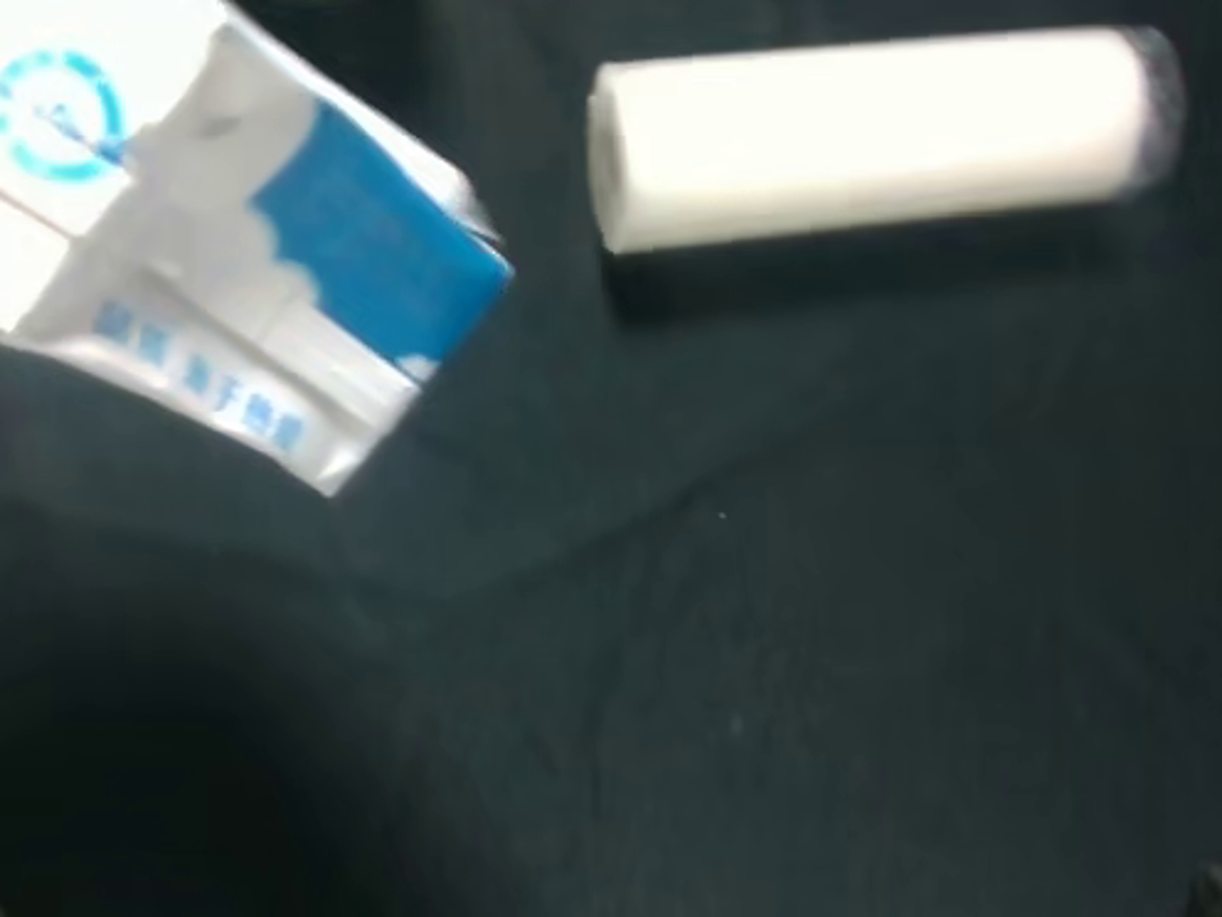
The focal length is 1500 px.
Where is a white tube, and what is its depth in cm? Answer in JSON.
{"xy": [816, 139], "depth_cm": 41.1}
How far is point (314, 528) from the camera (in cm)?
42.6
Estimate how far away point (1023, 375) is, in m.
0.470
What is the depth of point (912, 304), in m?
0.466
